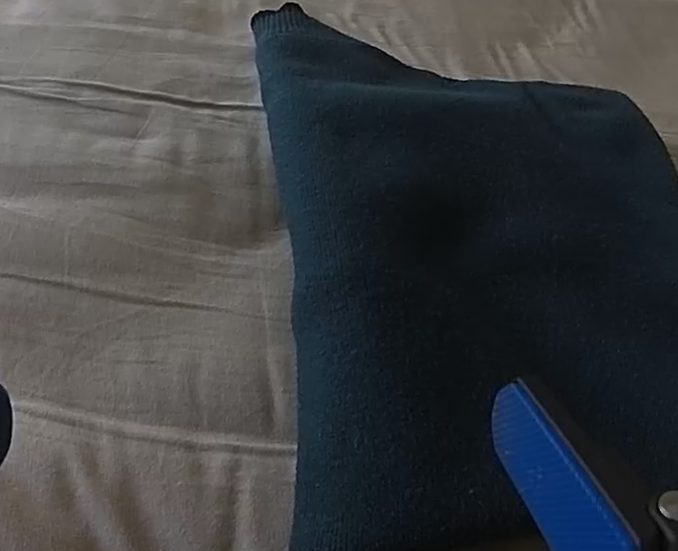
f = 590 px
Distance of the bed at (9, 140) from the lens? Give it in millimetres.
281 mm
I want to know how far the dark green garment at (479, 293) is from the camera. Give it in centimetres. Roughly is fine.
23 cm
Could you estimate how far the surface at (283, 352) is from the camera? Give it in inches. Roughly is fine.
10 in
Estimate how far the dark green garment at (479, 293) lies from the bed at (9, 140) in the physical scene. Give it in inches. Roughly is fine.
10 in
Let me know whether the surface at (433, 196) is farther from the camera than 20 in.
no
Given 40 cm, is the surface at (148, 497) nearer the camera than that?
yes
